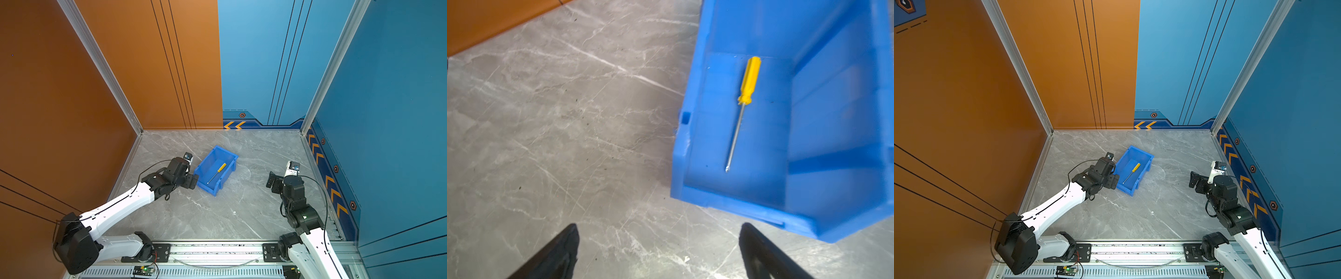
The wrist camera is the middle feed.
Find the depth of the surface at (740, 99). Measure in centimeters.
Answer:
25.1 centimeters.
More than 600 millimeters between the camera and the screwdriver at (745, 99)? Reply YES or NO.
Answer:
NO
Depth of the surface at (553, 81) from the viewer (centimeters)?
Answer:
Its depth is about 31.1 centimeters.
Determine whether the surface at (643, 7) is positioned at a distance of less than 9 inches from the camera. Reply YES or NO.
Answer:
NO
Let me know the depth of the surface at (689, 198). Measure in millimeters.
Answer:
That's 184 millimeters.
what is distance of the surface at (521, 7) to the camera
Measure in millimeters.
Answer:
Close to 361 millimeters.
